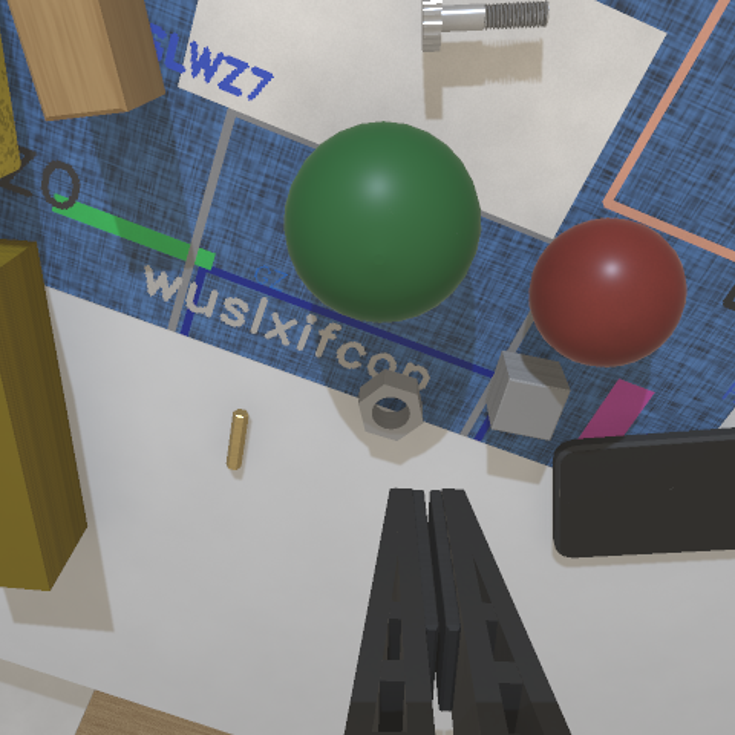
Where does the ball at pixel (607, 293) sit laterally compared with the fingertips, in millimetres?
68 millimetres to the right, roughly.
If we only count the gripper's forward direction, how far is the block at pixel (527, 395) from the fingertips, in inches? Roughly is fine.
The block at pixel (527, 395) is 6 inches ahead.
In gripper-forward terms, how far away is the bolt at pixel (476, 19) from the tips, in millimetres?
155 millimetres ahead.
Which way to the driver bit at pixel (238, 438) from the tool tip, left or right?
From what I can see, left.
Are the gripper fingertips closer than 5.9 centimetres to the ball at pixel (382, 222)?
No
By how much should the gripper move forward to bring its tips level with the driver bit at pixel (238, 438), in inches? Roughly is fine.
Roughly 7 inches.
